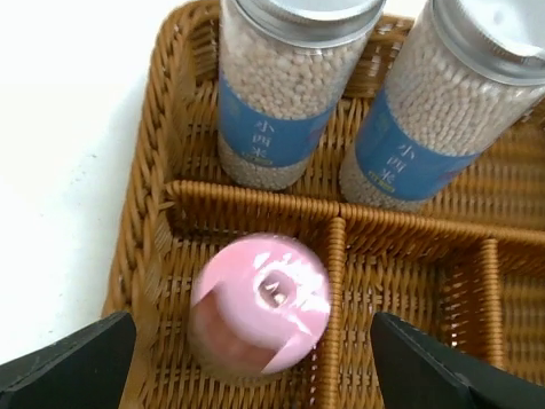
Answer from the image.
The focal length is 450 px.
- How much is the width of the pink-capped bottle?
- 5.1 centimetres.
- Compute the depth of the pink-capped bottle in camera coordinates.
- 15.5 centimetres.
- Who's closer to the camera, the tray or the silver-capped jar @ 483,54?
- The silver-capped jar.
